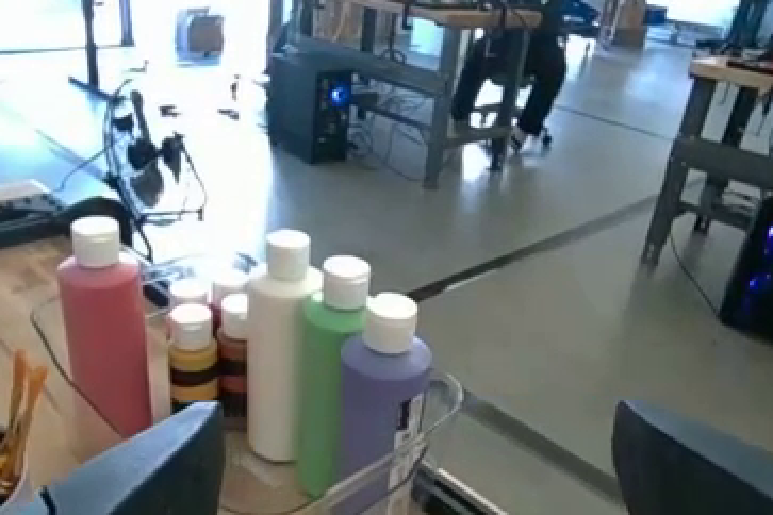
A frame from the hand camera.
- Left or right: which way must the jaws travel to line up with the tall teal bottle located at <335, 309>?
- Pretty sure it's left.
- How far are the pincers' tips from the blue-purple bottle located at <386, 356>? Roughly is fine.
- Around 25 cm to the blue-purple bottle located at <386, 356>.
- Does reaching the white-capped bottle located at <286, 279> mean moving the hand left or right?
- For the white-capped bottle located at <286, 279>, it's left.
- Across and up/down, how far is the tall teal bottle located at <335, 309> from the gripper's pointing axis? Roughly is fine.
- To line the gripper up with the tall teal bottle located at <335, 309> in its own frame, it should move 3 cm to the left and 8 cm down.
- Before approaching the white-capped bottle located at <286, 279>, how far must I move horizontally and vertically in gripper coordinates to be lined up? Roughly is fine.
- The sideways and vertical offset from the gripper's axis to the white-capped bottle located at <286, 279> is 6 cm to the left and 7 cm down.
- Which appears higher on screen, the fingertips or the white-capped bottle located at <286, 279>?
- In the photo, the white-capped bottle located at <286, 279> appears higher than the fingertips.
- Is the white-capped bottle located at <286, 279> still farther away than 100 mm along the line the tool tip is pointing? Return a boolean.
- True
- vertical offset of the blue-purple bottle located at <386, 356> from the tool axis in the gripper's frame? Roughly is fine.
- The up/down offset of the blue-purple bottle located at <386, 356> from the tool axis, in the end effector's frame, is 9 cm down.
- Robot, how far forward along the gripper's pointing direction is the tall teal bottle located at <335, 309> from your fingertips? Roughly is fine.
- 28 cm.
